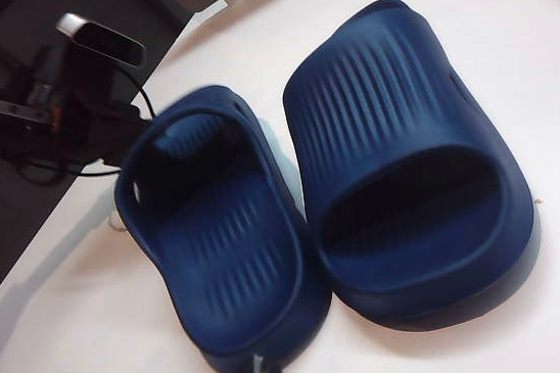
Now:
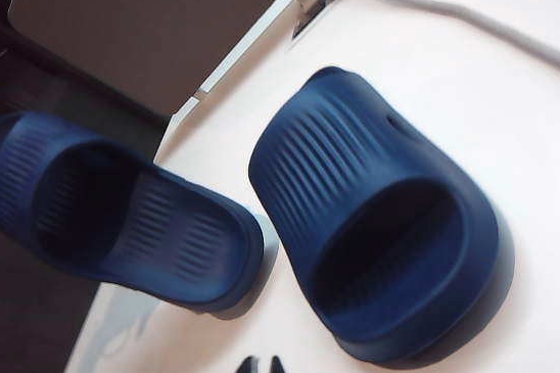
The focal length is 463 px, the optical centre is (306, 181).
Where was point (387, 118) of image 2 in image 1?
[450, 75]
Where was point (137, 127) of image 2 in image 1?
[152, 13]
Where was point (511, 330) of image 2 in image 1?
[518, 322]
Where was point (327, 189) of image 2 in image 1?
[367, 132]
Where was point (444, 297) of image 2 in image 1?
[462, 273]
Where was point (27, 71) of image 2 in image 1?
out of view
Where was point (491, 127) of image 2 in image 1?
[551, 115]
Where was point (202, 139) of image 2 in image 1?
[224, 44]
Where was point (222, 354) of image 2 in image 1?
hidden
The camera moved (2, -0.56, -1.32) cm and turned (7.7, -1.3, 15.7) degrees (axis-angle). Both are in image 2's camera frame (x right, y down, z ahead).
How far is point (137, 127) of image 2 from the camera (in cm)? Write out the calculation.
Match in image 1: (152, 13)
Lens distortion: small
Corrected for the turn = (152, 13) rotated by (-7.7, 1.3, -15.7) degrees = (138, 125)
Parallax in y = 125 - 127 = -2 px, too small to triangulate
Depth: about 355.9 cm
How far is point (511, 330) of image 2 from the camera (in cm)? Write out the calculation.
Match in image 1: (518, 322)
Lens distortion: small
Corrected for the turn = (518, 322) rotated by (-7.7, 1.3, -15.7) degrees = (581, 325)
Parallax in x = 581 - 511 = 70 px
Pixels from centre = 581 - 306 = 275 px
Depth = (focal length * move right - pixels from centre * move ahead) / parallax = (463 * 2 - 275 * (-1.32)) / 70 = (926 - (-363)) / 70 = 1289 / 70 = 18.4 cm
